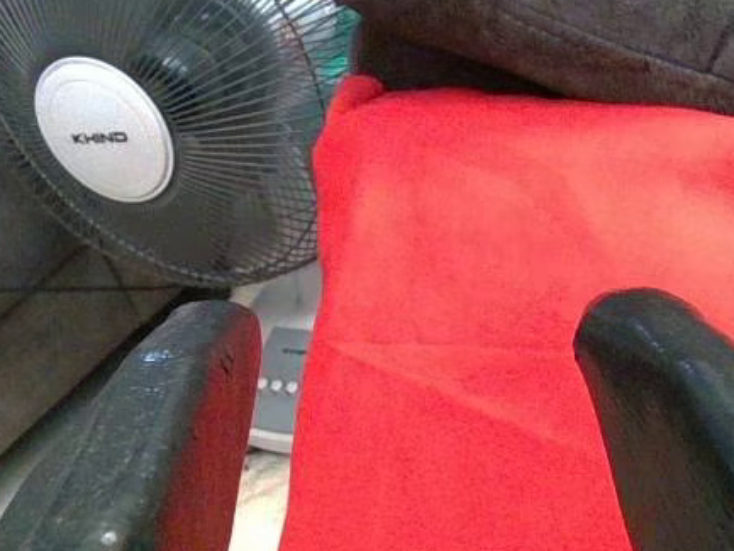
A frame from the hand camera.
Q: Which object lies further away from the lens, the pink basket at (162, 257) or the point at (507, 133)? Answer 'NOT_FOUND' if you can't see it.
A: NOT_FOUND
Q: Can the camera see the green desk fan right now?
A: No
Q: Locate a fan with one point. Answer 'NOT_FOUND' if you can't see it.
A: (117, 138)
